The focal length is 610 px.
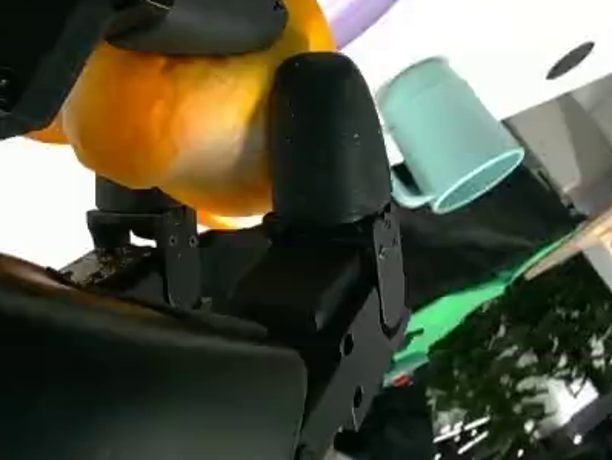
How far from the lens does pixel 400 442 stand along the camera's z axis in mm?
3429

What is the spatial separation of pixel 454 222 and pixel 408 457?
277.5 cm

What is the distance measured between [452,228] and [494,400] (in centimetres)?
368.0

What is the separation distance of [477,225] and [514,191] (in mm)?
106

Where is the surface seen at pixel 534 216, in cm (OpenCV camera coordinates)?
(40.6, -2.5, 106.2)

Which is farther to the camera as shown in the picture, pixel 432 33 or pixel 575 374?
pixel 575 374

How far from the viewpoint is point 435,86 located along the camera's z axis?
0.43 meters

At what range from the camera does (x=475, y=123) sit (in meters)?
0.42

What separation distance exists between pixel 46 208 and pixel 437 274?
73.3cm

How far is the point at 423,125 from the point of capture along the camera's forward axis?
425 mm

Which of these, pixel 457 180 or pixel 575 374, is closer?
pixel 457 180

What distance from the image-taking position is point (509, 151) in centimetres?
41.4

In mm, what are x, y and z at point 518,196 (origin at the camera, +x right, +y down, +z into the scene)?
(379, -61, 1062)

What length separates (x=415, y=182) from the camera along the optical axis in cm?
44.6

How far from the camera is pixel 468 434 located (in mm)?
4459

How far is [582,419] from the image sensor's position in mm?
4551

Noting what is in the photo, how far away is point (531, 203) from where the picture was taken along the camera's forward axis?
106.6cm

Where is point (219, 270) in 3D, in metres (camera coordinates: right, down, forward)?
(-0.122, 0.056, 0.855)

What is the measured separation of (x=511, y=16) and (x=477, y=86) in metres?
0.10

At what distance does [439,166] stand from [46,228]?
0.26m
